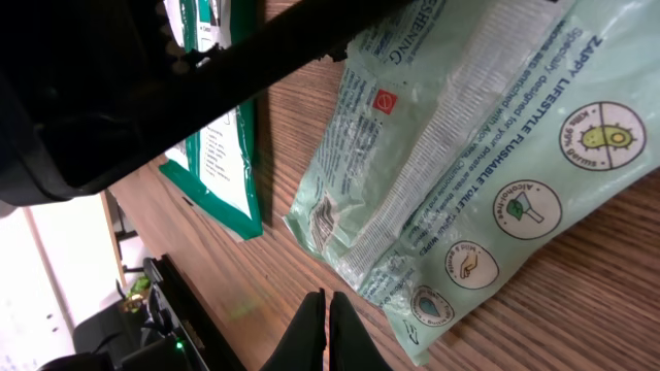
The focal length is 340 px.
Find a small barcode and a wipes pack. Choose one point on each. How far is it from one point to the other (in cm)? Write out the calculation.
Small barcode: pixel (322, 226), depth: about 12.5 cm
Wipes pack: pixel (528, 147), depth: about 6.9 cm
Offset in the image plane: about 4.9 cm
Depth offset = 12.5 - 6.9 = 5.6 cm
Distance = sqrt(offset in the image plane^2 + depth offset^2) = sqrt(4.9^2 + 5.6^2) = 7.4 cm
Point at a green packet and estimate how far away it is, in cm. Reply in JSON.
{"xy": [207, 168], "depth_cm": 22.2}
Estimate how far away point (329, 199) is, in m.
0.120
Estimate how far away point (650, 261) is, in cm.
7.5
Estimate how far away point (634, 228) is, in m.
0.076
